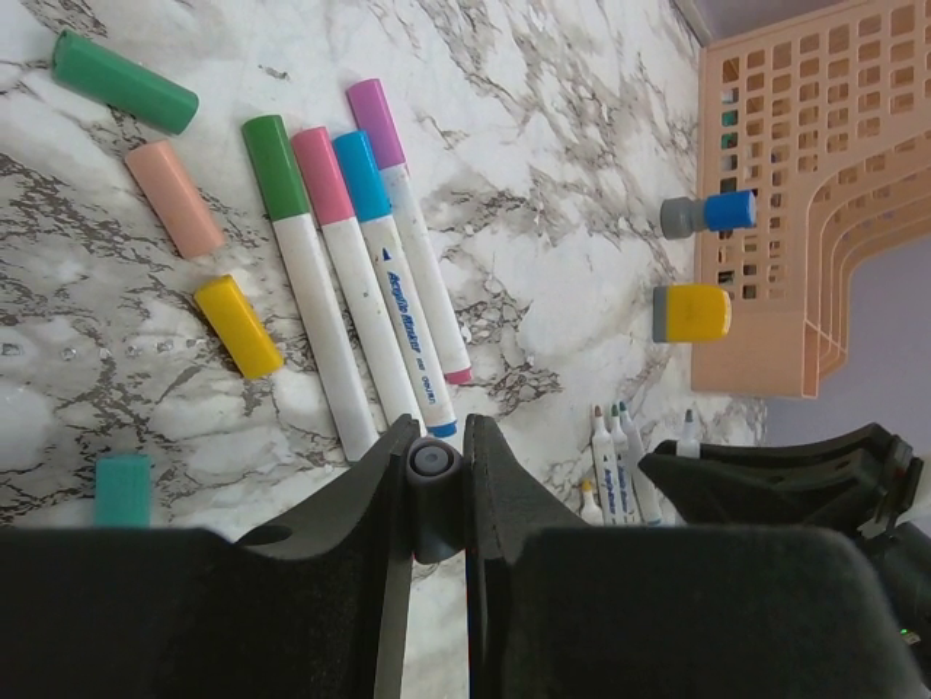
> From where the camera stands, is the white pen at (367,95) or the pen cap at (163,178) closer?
The pen cap
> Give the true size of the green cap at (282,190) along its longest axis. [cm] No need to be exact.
Around 3 centimeters
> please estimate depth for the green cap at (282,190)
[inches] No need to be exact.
Around 7 inches
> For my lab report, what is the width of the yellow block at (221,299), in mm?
Around 12 millimeters
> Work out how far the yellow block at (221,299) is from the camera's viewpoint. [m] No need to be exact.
Around 0.16 meters
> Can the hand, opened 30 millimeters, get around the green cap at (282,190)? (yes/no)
Yes
